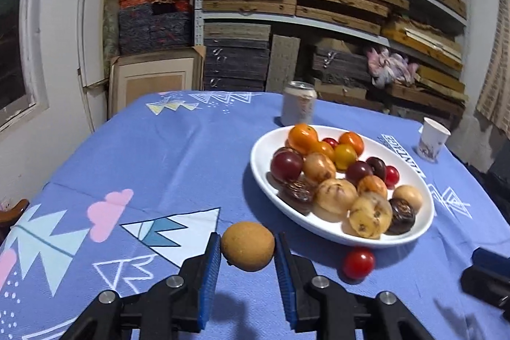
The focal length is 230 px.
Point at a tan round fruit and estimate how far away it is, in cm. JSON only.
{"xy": [248, 251], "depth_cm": 11.1}
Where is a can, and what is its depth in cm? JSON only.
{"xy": [298, 102], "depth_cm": 39.7}
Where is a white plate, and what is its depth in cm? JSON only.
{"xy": [261, 177], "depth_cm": 24.0}
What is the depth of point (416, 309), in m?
0.15
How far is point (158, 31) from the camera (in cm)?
115.8
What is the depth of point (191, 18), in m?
1.11
